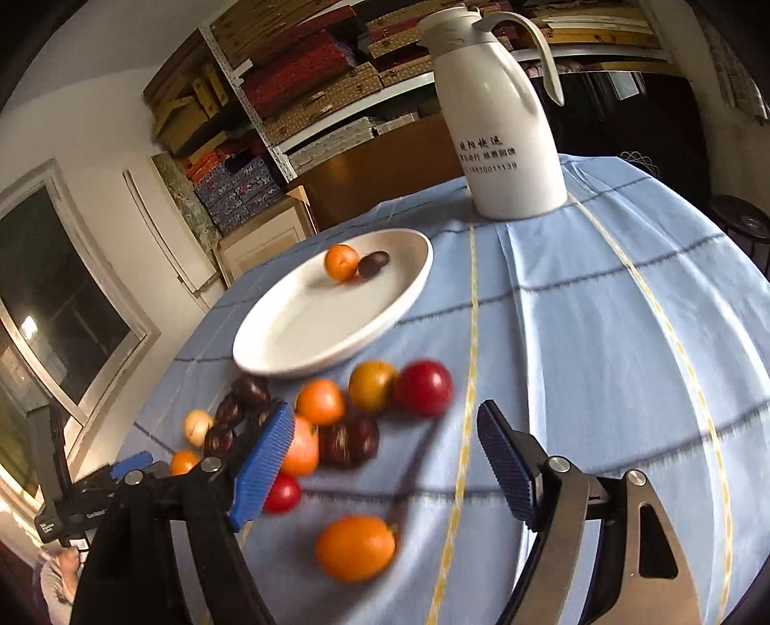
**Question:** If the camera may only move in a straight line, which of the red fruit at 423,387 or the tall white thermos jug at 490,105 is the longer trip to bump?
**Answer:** The tall white thermos jug

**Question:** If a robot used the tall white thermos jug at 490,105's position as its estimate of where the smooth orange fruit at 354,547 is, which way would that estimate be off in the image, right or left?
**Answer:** Right

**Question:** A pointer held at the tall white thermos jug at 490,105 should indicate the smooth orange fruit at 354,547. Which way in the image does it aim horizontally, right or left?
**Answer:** Left

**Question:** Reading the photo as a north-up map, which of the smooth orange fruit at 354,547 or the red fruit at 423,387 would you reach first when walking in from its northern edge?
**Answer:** The red fruit

